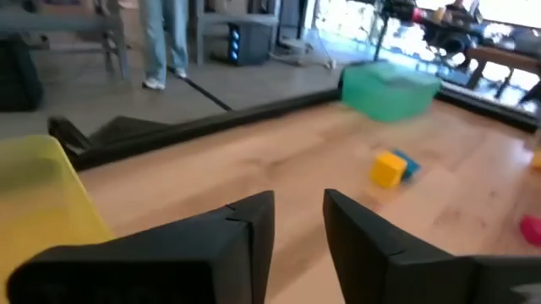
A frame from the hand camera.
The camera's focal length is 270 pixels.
If you measured straight from pixel <89, 51> to pixel <345, 270> with a ruler, what would you get? Tell me briefly. Pixel <89, 51> and pixel <345, 270> sit about 335.3 centimetres from each other.
Pixel <89, 51> — depth? Tell me briefly. From the lens, pixel <89, 51> is about 267.9 centimetres away.
What depth does the camera see pixel <345, 270> at? Tell me briefly. The range from the camera to pixel <345, 270> is 8.2 centimetres.
Could you estimate how far pixel <115, 178> is from the camera? Tell me briefly. Relative to the camera, pixel <115, 178> sits at a depth of 28.7 centimetres.
What's nearer the camera in this picture, pixel <353, 119> or pixel <133, 28>? Tell me briefly. Pixel <353, 119> and pixel <133, 28> differ in depth, and the closer of them is pixel <353, 119>.
